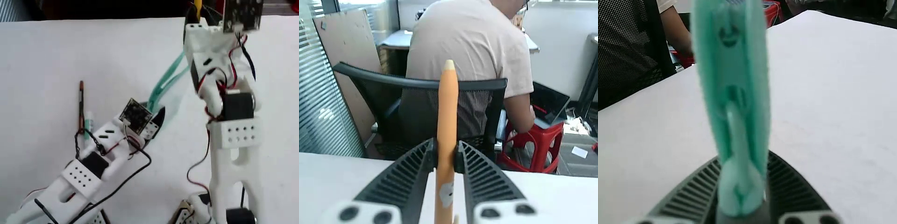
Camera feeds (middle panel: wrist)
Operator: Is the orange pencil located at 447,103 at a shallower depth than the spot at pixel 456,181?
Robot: yes
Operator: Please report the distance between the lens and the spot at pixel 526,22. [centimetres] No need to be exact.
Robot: 199 cm
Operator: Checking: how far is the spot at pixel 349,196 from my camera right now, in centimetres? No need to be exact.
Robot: 44 cm
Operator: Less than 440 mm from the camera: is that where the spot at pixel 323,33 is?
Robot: no
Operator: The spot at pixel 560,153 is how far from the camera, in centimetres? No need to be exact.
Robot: 169 cm
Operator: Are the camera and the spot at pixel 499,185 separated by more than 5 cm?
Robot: yes
